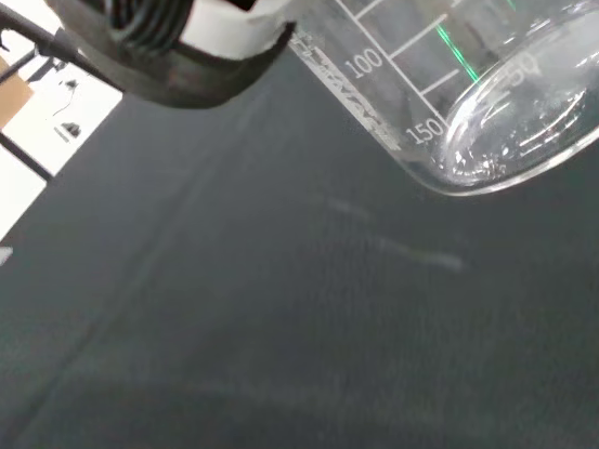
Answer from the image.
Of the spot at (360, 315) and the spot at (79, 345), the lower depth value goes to the spot at (360, 315).
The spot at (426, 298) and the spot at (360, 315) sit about 1.4 in from each other.
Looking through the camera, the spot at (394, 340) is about 12.3 in away.
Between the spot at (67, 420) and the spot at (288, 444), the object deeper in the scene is the spot at (67, 420).
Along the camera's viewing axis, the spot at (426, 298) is 12.7 in out.
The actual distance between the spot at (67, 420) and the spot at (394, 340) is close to 8.4 in.
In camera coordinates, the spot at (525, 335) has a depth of 11.0 in.
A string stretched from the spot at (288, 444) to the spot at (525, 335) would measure 4.6 in.
